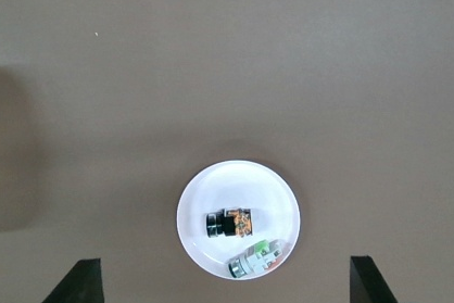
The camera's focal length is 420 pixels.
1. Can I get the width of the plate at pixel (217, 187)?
approx. 18.6 cm
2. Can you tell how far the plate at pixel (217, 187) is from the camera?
approx. 63.7 cm
